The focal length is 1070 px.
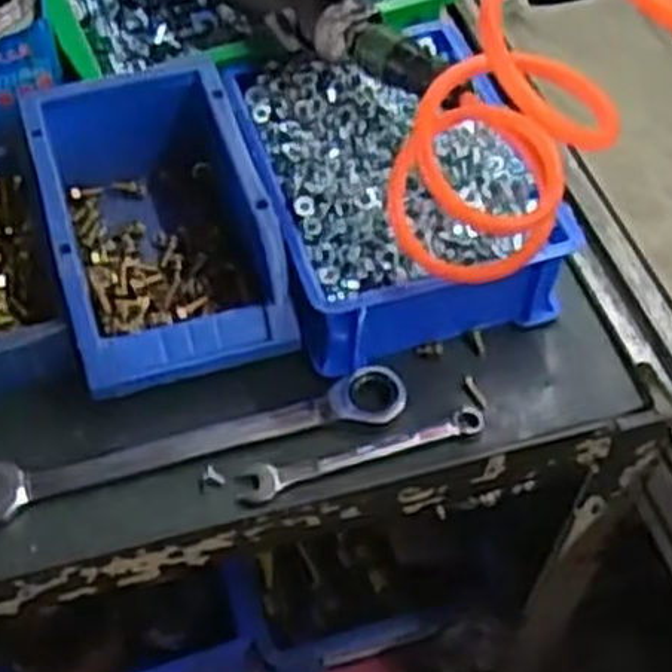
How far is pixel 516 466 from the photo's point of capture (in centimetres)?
56.5

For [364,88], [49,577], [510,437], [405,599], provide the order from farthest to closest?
[405,599] → [364,88] → [510,437] → [49,577]

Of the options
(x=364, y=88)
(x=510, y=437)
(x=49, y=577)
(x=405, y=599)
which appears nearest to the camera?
(x=49, y=577)

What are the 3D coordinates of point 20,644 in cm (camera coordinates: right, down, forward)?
(-22.8, 22.2, 75.9)

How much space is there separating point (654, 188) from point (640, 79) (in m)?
0.10

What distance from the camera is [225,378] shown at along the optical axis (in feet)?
1.89

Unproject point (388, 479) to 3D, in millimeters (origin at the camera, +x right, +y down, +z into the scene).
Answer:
(27, 73, 548)

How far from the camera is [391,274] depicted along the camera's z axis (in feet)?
1.80

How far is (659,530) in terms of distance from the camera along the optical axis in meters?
0.62

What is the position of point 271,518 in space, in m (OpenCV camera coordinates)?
(-0.032, 0.090, 0.527)

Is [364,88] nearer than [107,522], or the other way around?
[107,522]

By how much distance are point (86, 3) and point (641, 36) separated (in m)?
0.39

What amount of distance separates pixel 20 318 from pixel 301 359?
0.501 ft

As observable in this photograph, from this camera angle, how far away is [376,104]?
60.9cm

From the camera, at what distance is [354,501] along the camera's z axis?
546mm

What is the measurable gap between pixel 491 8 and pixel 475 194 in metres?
0.17

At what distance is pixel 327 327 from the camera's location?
0.56 m

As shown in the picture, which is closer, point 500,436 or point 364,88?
point 500,436

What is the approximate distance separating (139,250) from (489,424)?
22.7 centimetres

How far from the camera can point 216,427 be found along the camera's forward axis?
1.825ft

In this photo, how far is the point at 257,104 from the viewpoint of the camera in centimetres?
62.0

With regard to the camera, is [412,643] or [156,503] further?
[412,643]

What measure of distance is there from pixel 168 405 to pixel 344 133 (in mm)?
175
